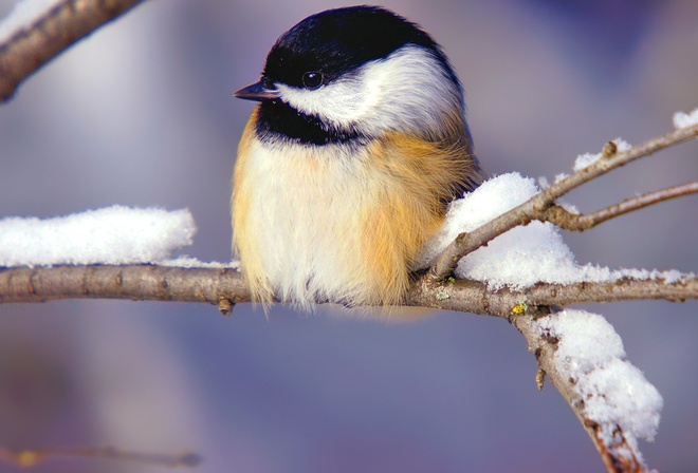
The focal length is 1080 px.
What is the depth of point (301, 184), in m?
0.22
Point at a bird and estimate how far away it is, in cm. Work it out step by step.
Position in the image: (347, 159)
Edges: (305, 307), (391, 12)
Size in the image = sqrt((391 - 305)^2 + (307 - 12)^2) = 307 px
Physical size ≈ 6.4 cm
Depth = focal length * physical size / size in the image = 1080 * 6.4 / 307 = 22.5 cm
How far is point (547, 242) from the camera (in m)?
0.20
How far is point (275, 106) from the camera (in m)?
0.23
